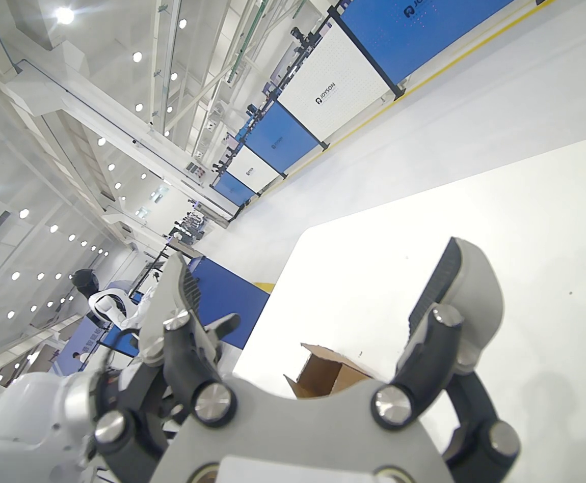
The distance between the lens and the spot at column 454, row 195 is 19.1 inches.
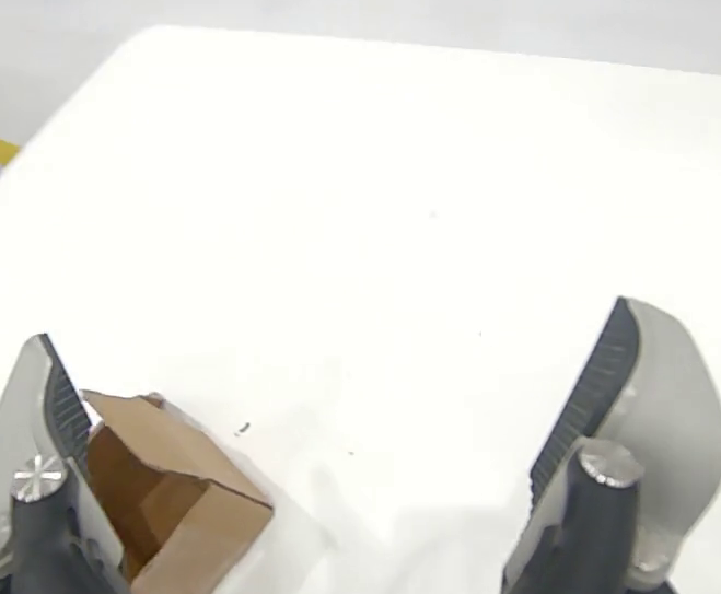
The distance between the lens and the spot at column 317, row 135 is 18.8 inches.
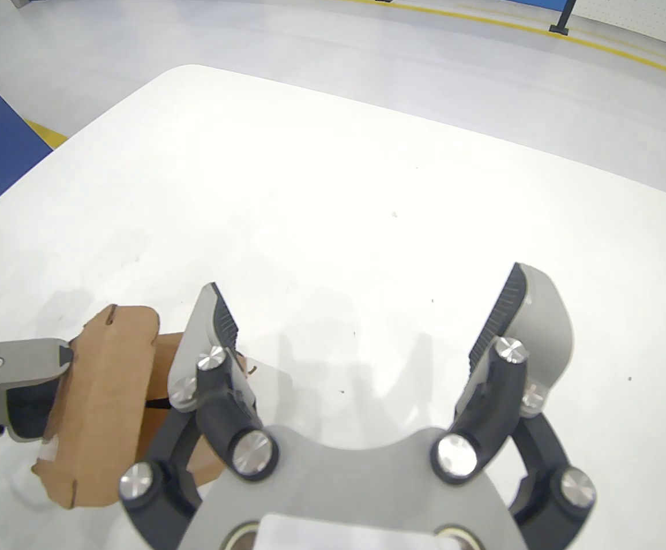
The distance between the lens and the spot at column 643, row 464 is 6.8 inches.
